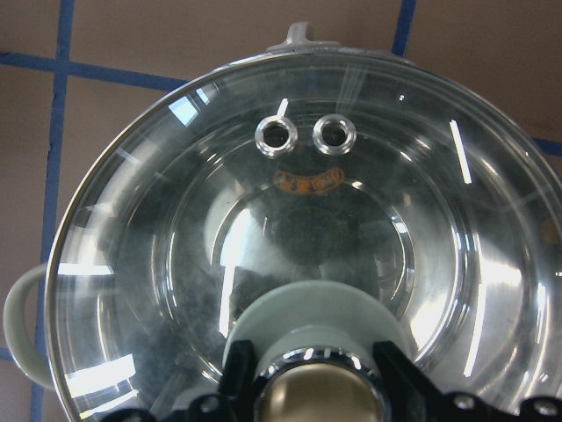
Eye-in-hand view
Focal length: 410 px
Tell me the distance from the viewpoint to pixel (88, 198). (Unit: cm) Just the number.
17.7

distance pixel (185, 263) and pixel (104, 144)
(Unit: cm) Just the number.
13.2

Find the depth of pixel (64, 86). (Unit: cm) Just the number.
29.9

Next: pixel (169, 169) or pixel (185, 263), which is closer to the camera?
pixel (169, 169)

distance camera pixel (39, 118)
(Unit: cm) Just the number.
30.4

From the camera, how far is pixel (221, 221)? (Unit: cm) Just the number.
24.3

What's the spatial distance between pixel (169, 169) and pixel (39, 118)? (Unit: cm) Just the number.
17.5

